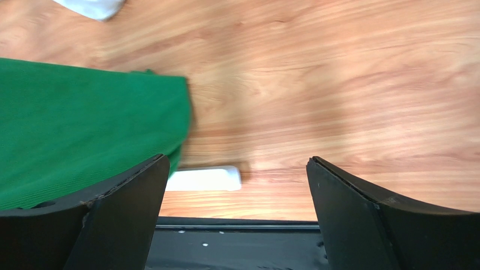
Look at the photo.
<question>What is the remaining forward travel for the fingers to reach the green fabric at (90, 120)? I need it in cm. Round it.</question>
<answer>8</answer>
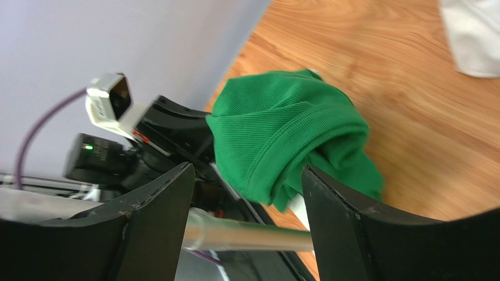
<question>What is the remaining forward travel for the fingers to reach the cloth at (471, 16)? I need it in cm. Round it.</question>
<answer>17</answer>
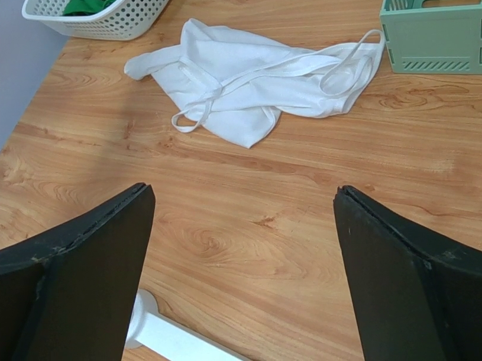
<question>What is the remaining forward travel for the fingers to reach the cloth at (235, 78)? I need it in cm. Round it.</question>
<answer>29</answer>
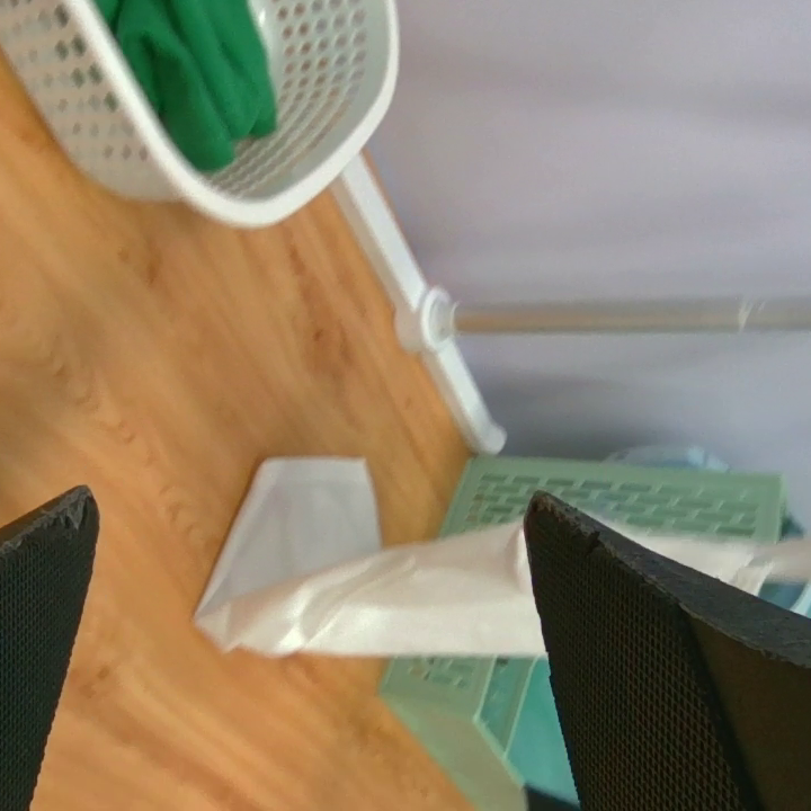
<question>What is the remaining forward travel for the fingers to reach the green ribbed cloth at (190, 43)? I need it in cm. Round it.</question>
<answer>27</answer>
